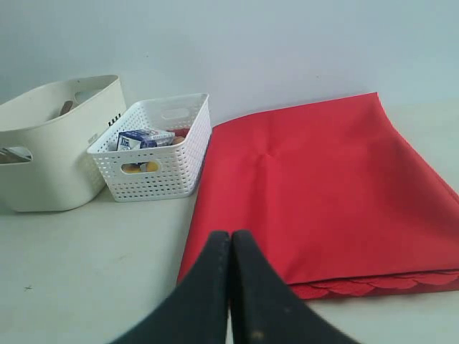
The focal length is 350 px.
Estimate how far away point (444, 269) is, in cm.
31.1
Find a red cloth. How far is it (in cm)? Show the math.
Location: (349, 215)
Opposite edges: (197, 204), (451, 189)
Span in pixels = sqrt((451 - 197)^2 + (204 - 189)^2) = 254 px
Physical span: about 29.8 cm
Depth = focal length * physical span / span in pixels = 350 * 29.8 / 254 = 41.1 cm
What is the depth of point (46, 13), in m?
0.619
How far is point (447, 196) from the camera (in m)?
0.378
